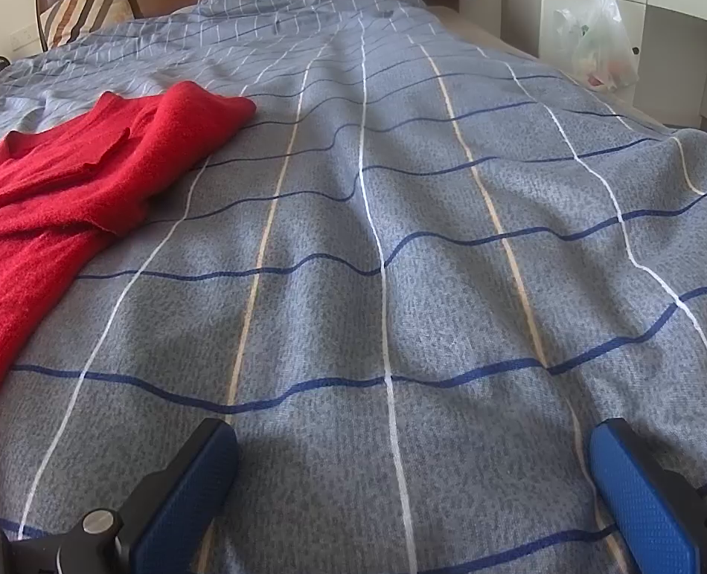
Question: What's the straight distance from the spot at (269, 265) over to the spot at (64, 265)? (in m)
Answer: The real-world distance between the spot at (269, 265) and the spot at (64, 265) is approximately 0.090 meters.

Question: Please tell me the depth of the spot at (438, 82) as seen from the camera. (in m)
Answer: The camera's distance to the spot at (438, 82) comes out to 0.250 meters.

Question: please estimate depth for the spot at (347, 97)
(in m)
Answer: The range from the camera to the spot at (347, 97) is 0.276 meters.

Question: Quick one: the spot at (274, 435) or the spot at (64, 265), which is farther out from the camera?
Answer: Given the spot at (64, 265) and the spot at (274, 435), the farther one from the lens is the spot at (64, 265).

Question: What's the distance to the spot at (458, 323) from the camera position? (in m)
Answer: As far as I can tell, the spot at (458, 323) is 0.119 meters from the camera.

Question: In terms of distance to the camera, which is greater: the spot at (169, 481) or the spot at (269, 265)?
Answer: Seen from the camera, of the spot at (169, 481) and the spot at (269, 265) the further one is the spot at (269, 265).

